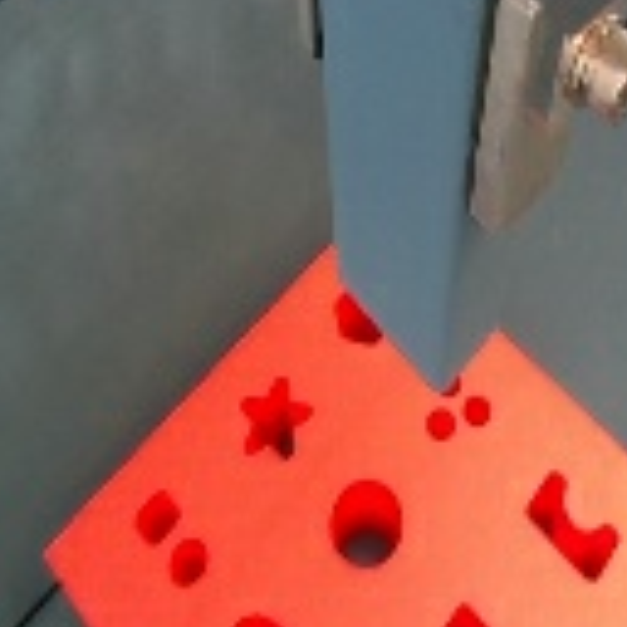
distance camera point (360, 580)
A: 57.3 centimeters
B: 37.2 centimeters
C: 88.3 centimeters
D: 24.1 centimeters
B
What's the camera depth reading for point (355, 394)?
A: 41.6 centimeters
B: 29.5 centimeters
A
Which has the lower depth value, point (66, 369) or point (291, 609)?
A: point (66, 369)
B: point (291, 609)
B
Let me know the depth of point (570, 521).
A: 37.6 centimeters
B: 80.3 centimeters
A
